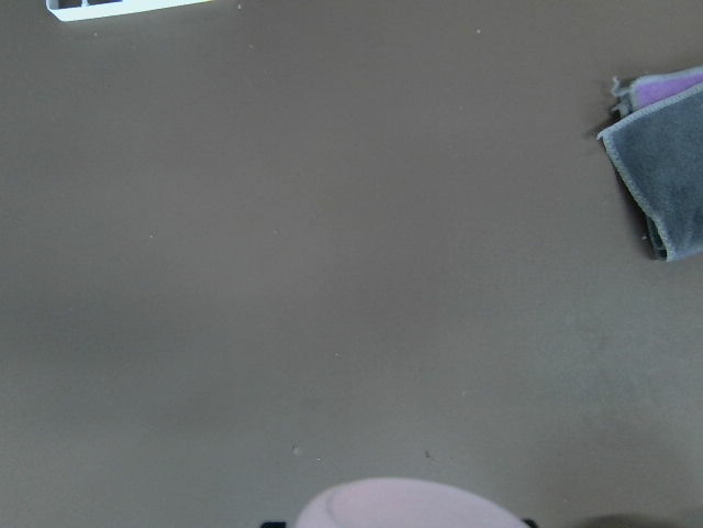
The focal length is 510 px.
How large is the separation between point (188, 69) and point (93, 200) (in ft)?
0.39

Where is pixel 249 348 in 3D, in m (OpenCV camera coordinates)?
(-0.074, 0.061, 0.364)

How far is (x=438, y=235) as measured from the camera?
36.6 centimetres

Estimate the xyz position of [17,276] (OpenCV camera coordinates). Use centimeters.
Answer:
(-24.3, 1.0, 36.6)

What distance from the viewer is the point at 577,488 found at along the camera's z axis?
0.36 m

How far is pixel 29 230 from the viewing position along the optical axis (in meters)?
0.37

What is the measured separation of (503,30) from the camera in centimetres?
37.3

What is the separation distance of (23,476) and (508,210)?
15.57 inches

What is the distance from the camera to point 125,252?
14.43 inches

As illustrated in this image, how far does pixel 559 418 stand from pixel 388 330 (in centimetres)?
13.7

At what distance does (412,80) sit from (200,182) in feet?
0.56

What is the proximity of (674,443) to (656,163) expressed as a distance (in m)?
0.20

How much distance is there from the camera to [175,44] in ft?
1.22

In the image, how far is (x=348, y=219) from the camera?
0.37 metres

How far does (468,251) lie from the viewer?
0.37 m

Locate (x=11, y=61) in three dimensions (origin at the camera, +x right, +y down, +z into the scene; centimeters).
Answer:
(-25.2, -14.9, 37.3)

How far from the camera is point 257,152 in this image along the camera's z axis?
1.212ft

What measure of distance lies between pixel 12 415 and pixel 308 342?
218 millimetres
